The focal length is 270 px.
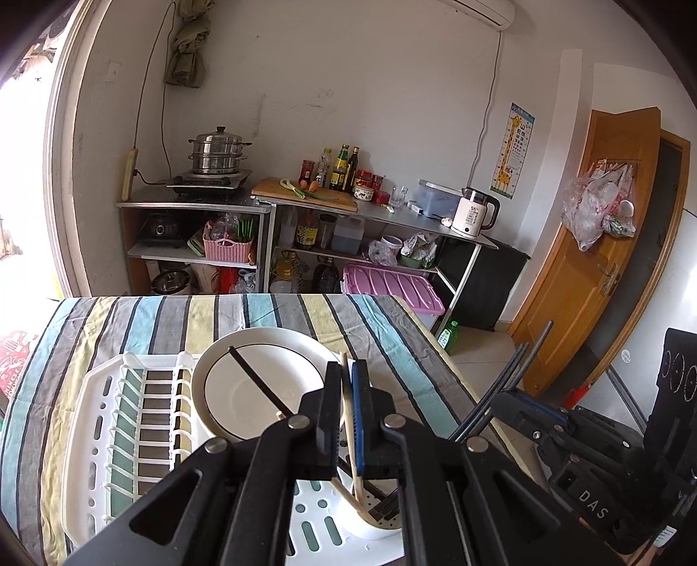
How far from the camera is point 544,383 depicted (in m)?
1.21

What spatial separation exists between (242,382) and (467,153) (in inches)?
67.49

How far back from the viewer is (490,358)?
161.7 centimetres

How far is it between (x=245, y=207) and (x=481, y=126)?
1.47m

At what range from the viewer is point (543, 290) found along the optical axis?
159.6 cm

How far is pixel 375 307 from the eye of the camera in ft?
1.73

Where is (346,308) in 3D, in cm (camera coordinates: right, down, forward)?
(0.3, 1.8, 50.1)

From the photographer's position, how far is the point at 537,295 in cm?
164.6

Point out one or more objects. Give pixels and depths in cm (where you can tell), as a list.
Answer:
- pale wooden chopstick (349, 418)
- white plastic dish-drying rack (131, 418): 21.0 cm

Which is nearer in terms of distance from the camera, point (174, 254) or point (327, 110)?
point (174, 254)

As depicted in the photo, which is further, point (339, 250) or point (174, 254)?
point (339, 250)

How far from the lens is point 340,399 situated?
0.09 m

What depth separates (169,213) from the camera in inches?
39.96

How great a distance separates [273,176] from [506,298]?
1.80m

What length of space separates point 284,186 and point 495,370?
1.64m

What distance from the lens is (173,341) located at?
1.090 ft

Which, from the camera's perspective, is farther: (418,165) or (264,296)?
(418,165)

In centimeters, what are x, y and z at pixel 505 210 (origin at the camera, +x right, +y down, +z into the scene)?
(116.3, -64.3, 159.8)
